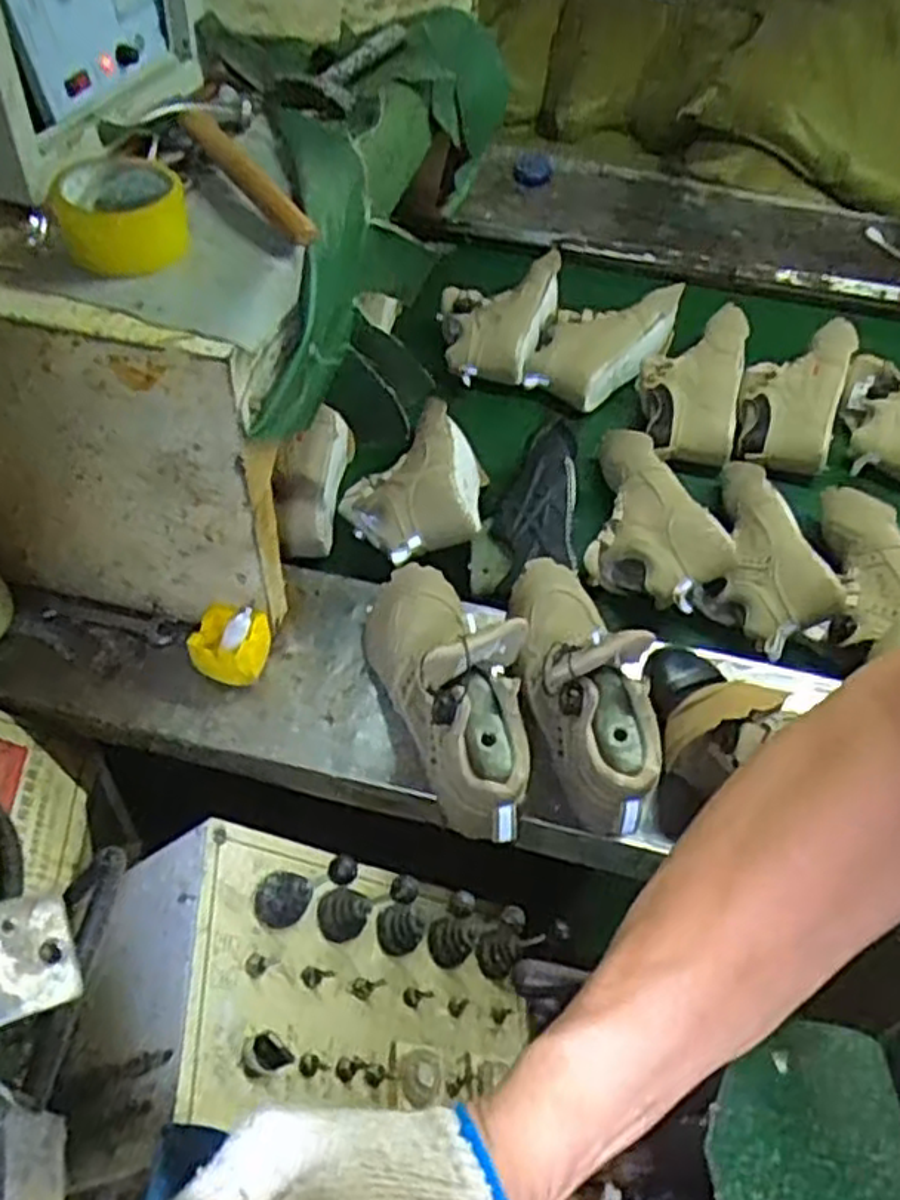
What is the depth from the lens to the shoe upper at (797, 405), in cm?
120.3
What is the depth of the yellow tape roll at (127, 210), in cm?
71.9
